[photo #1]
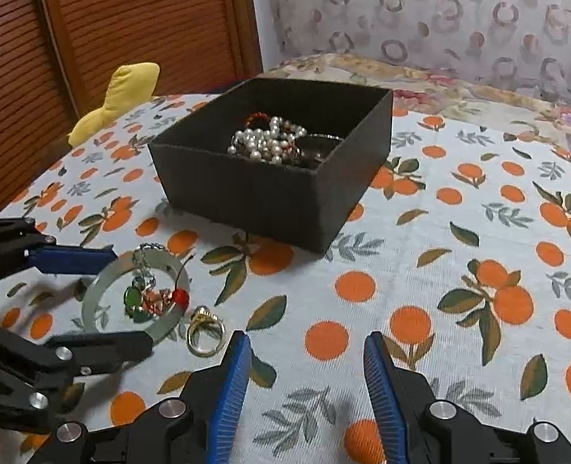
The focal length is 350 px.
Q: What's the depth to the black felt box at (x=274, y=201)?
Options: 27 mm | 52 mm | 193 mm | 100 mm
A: 193 mm
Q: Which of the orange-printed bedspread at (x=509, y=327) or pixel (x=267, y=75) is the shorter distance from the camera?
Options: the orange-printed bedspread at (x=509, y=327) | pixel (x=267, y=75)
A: the orange-printed bedspread at (x=509, y=327)
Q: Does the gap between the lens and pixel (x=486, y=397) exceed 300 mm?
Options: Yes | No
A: No
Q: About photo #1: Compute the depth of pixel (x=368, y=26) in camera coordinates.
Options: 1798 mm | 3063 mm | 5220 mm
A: 1798 mm
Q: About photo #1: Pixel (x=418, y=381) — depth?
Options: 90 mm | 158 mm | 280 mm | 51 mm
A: 90 mm
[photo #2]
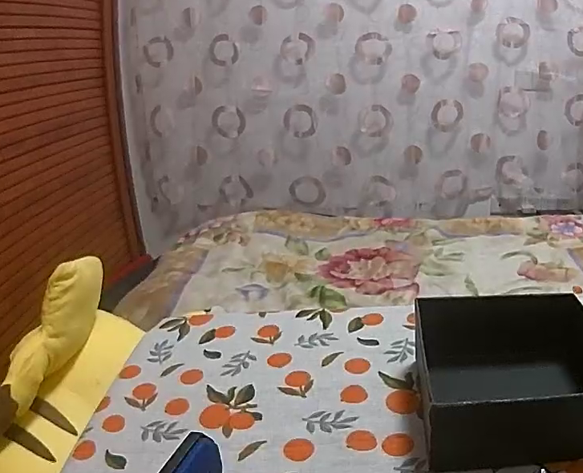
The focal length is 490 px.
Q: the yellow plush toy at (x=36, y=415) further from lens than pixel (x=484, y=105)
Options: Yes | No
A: No
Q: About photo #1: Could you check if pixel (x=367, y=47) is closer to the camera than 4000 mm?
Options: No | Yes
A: Yes
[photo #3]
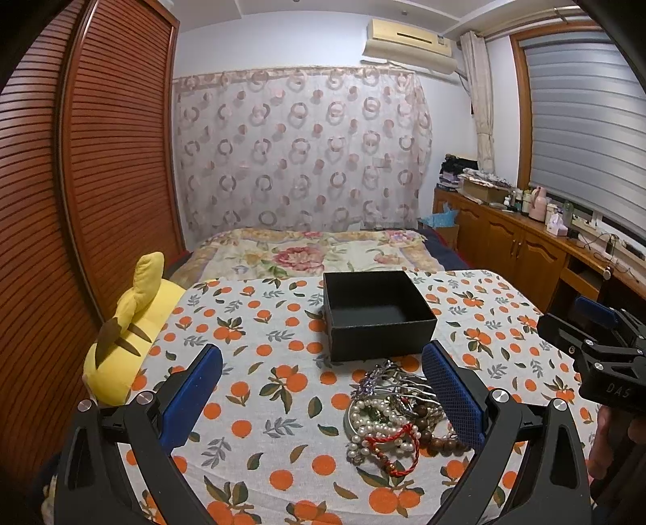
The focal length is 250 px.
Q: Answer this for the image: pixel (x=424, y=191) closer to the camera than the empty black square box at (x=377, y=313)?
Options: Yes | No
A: No
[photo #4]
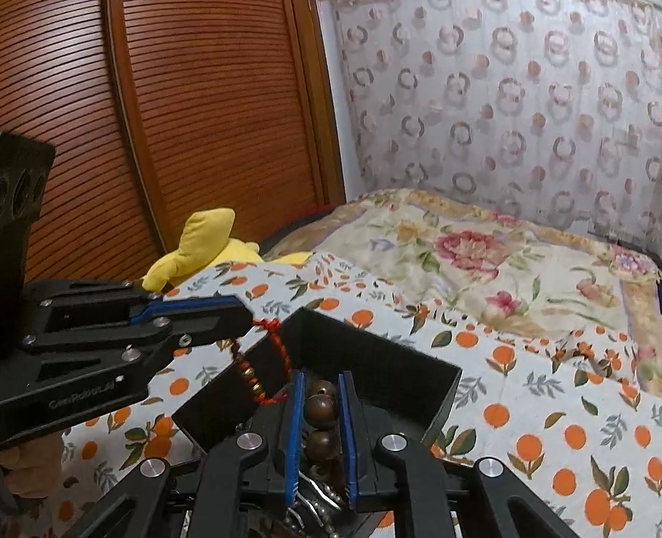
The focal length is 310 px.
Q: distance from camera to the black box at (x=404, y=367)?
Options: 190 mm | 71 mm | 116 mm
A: 190 mm
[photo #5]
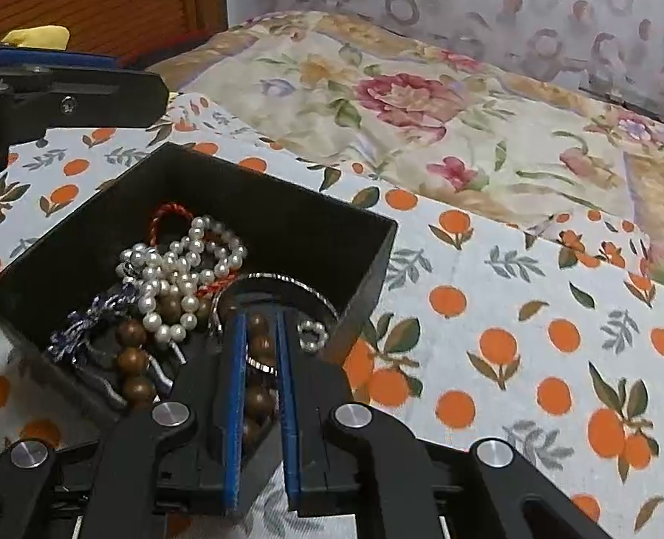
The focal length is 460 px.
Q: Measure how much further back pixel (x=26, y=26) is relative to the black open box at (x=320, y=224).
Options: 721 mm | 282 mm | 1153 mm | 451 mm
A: 451 mm
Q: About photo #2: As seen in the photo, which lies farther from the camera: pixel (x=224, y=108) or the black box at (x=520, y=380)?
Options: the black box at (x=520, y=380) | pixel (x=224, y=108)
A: pixel (x=224, y=108)
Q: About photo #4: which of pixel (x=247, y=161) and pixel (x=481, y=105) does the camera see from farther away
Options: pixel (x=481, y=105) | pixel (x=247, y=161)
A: pixel (x=481, y=105)
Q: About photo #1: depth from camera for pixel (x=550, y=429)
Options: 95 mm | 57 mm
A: 57 mm
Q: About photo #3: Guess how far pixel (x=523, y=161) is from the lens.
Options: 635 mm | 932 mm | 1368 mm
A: 1368 mm
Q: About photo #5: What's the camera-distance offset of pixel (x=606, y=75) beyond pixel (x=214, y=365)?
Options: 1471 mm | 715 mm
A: 1471 mm
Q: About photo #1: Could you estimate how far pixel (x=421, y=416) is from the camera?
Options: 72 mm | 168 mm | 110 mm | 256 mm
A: 72 mm
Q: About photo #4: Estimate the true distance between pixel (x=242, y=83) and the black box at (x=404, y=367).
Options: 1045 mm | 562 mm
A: 1045 mm
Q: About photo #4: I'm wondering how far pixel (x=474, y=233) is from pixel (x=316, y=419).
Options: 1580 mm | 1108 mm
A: 1108 mm
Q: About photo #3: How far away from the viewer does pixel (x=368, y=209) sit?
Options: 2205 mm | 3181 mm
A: 2205 mm
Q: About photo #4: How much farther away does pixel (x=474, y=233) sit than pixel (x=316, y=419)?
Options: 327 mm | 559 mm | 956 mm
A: 956 mm
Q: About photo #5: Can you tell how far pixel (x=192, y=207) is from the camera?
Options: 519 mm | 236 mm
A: 236 mm
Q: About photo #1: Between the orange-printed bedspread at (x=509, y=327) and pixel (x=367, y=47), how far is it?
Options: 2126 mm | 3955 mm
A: 2126 mm
